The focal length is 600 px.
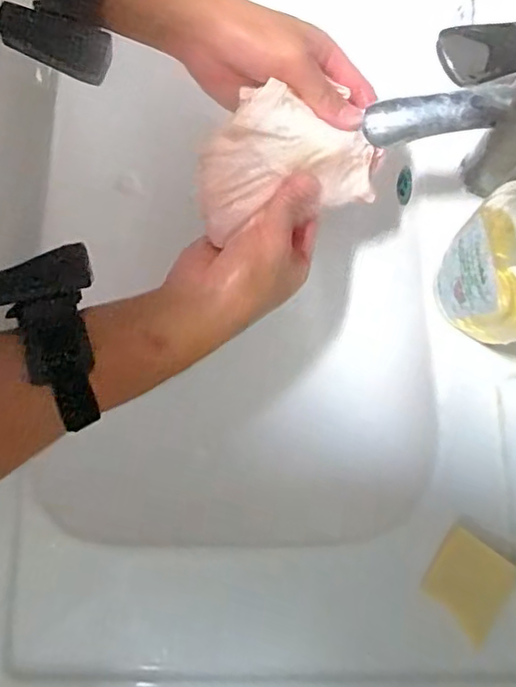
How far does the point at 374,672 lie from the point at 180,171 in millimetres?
422

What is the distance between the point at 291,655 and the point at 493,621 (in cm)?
13.2

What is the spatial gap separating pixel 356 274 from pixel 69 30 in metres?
0.307

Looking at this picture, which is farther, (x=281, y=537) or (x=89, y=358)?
(x=281, y=537)

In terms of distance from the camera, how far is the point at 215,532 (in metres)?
0.459

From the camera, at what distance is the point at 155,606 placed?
450mm

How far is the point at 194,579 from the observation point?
0.447 metres

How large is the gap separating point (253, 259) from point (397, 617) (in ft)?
0.827

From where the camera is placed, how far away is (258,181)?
414 mm

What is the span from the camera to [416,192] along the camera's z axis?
1.544ft

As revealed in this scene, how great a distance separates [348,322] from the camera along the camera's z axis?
0.527 meters

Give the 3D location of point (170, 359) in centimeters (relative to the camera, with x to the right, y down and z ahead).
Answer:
(-5.3, 0.7, 37.3)

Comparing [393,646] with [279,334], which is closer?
[393,646]

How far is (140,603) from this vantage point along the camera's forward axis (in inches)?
17.75

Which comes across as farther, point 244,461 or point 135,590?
point 244,461

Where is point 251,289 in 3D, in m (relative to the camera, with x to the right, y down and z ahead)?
(-0.004, -0.037, 0.387)

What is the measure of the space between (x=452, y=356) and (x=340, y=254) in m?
0.160

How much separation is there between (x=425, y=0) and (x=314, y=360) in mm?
369

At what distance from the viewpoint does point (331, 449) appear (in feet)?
1.606

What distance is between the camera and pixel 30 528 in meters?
0.458

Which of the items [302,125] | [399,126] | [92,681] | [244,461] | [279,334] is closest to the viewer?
[399,126]

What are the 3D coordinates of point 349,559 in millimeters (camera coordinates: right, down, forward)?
(62, 141, 434)

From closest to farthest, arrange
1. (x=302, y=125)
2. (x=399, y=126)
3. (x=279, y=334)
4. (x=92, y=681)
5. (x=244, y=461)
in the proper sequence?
(x=399, y=126)
(x=302, y=125)
(x=92, y=681)
(x=244, y=461)
(x=279, y=334)
